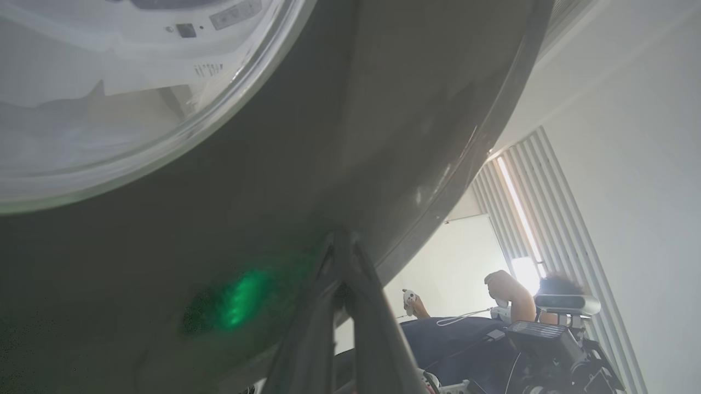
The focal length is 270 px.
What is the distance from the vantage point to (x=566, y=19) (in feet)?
4.47

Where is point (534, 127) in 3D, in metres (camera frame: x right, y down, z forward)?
(1.250, -0.432, 1.775)

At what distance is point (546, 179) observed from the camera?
1817 mm

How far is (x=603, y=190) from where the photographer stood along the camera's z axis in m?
1.54

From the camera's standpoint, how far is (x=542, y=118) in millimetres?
1713

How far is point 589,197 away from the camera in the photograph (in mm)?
1622

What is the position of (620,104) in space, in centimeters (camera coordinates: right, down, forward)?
(144.0, -46.7, 134.8)

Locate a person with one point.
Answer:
(509, 296)

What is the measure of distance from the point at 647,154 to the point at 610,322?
109.9 cm

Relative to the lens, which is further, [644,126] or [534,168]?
[534,168]

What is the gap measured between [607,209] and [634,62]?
2.720ft

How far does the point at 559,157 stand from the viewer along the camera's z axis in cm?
170.6

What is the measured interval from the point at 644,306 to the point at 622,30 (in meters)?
1.53

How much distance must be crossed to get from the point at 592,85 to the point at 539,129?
38.9 cm

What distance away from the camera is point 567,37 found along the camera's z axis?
55.81 inches

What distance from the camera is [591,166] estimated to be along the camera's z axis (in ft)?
5.13
